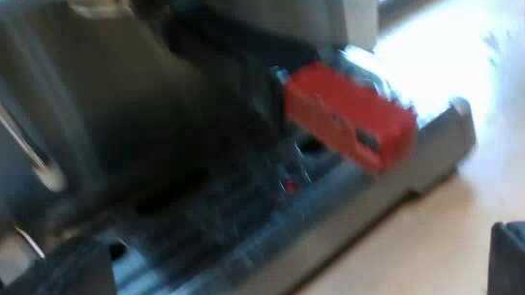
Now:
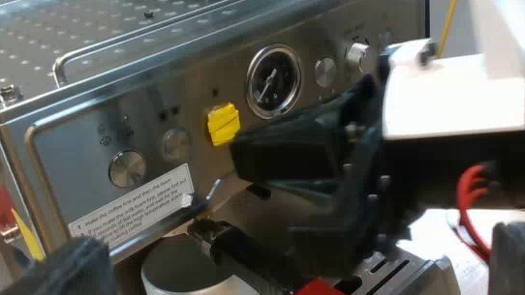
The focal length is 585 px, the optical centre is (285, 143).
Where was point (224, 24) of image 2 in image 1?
out of view
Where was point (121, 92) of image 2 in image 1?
out of view
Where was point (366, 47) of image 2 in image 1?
out of view
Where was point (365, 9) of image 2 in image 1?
out of view
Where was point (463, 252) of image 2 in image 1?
[479, 102]
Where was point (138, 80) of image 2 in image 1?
out of view
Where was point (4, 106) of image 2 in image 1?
out of view
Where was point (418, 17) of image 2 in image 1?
out of view
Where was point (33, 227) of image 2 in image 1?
out of view
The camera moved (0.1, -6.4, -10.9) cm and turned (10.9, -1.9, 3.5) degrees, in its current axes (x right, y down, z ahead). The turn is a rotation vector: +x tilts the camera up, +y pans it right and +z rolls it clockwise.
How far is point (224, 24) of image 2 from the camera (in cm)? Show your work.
Same point in image 1: out of view, so can't triangulate
Estimated depth ≈ 32.4 cm
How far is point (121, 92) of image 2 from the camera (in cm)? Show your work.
Same point in image 1: out of view, so can't triangulate
Estimated depth ≈ 28.4 cm
